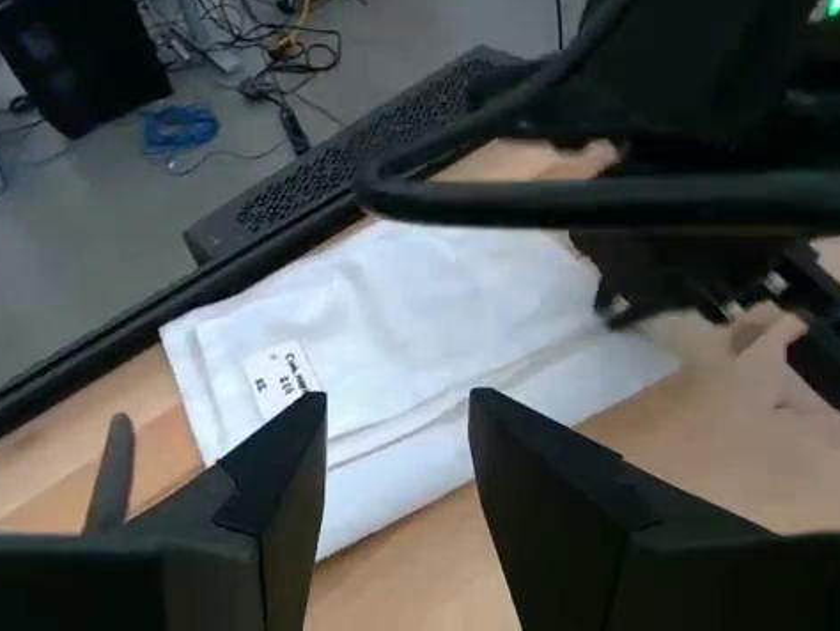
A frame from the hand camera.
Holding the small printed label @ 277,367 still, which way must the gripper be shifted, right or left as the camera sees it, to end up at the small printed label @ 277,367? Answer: left
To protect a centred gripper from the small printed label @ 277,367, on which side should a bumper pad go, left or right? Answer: left
